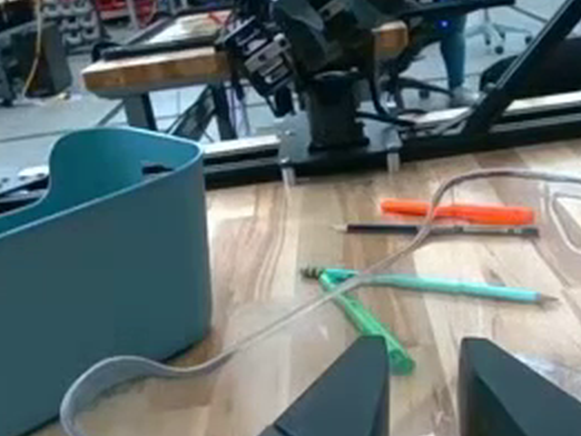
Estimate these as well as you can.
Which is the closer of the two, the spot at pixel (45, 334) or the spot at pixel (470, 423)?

spot at pixel (470, 423)

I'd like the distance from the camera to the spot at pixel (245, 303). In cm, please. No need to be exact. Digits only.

51

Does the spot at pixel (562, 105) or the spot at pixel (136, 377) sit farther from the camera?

spot at pixel (562, 105)

